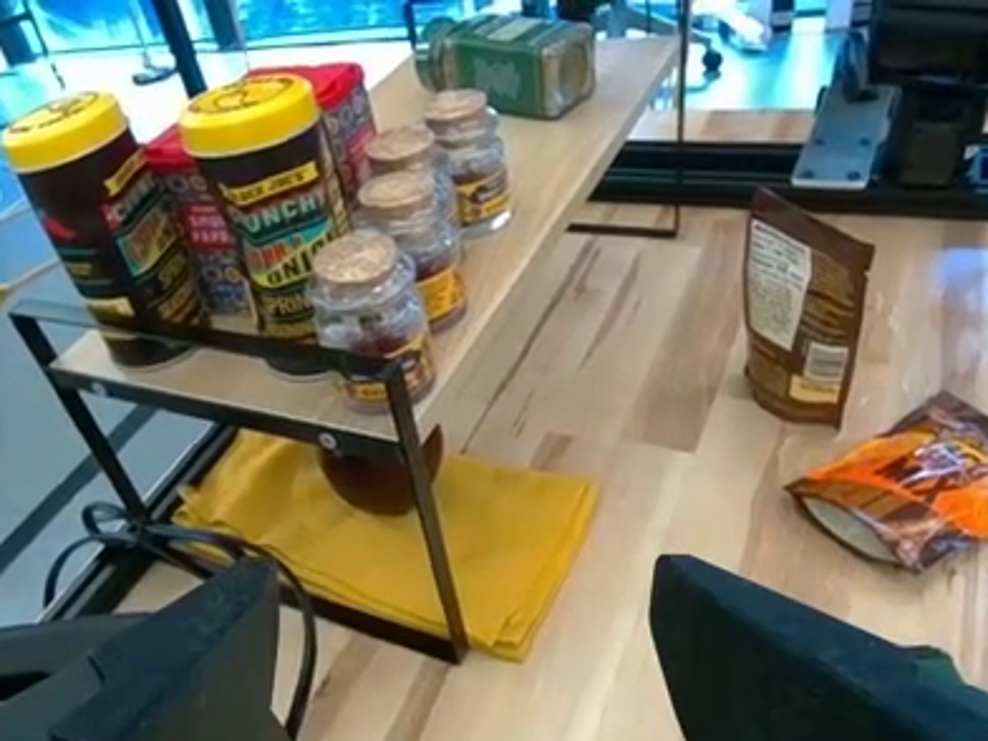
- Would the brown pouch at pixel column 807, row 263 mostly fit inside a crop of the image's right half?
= yes
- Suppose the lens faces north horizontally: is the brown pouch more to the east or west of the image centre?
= east
